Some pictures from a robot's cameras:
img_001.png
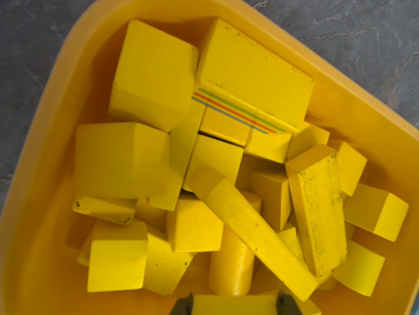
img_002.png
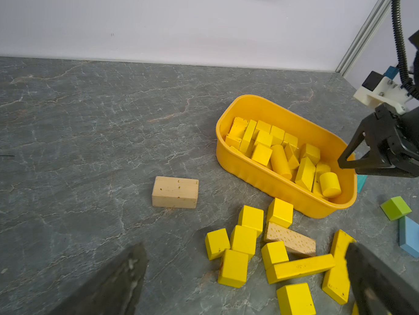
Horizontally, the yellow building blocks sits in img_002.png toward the right.
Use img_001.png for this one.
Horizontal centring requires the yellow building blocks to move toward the right.
